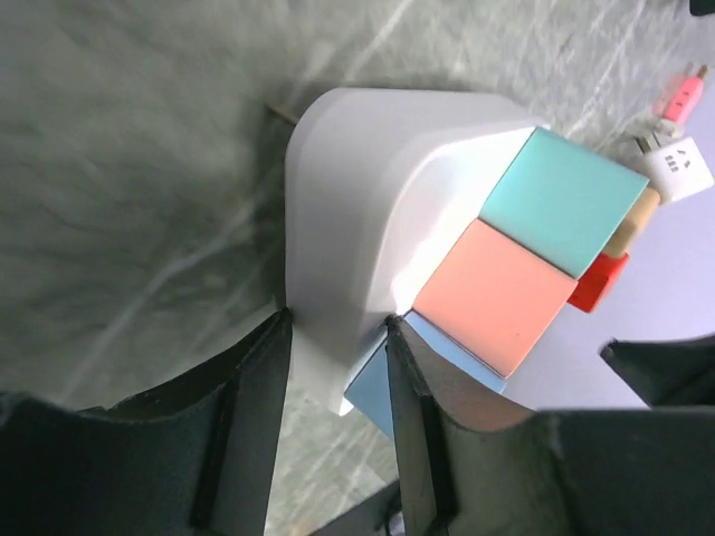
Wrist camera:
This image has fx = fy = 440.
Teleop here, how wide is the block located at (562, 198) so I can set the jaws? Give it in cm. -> 4.1
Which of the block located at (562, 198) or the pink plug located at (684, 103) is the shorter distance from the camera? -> block
